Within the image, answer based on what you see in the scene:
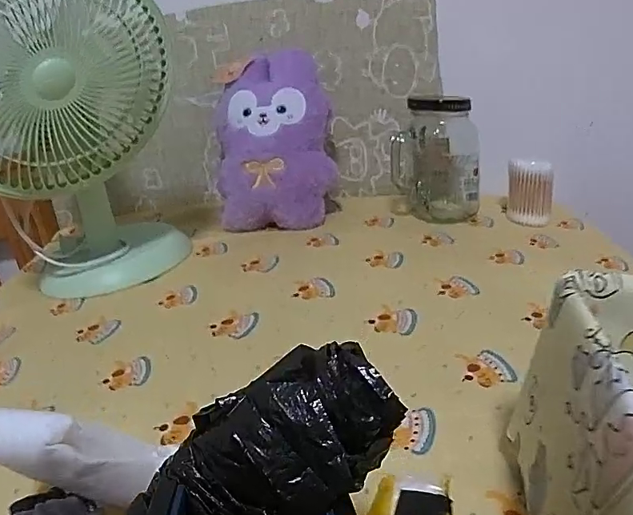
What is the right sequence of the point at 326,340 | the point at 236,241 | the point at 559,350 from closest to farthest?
the point at 559,350
the point at 326,340
the point at 236,241

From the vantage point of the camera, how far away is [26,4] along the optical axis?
32.2 cm

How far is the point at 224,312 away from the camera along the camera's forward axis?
0.39m

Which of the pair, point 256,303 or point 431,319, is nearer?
point 431,319

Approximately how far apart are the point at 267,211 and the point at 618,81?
1.819ft

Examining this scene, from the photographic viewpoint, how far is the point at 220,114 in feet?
1.90

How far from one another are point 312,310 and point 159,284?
0.541ft

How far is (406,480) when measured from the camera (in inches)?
5.95

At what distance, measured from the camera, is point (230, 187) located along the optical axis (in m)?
0.56

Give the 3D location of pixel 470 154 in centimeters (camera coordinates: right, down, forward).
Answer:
(17.4, -12.2, 53.7)

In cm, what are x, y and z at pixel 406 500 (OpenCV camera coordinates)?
(3.1, 7.6, 14.3)

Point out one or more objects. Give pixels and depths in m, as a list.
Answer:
- table (294, 294): 0.407 m

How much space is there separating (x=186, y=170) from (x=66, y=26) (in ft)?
1.07

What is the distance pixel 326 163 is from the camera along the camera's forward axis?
1.852 feet

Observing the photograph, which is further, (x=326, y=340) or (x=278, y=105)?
(x=278, y=105)

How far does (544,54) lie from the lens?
0.60 m

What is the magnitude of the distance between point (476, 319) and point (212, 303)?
0.693 feet

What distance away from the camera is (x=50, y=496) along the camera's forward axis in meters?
0.15
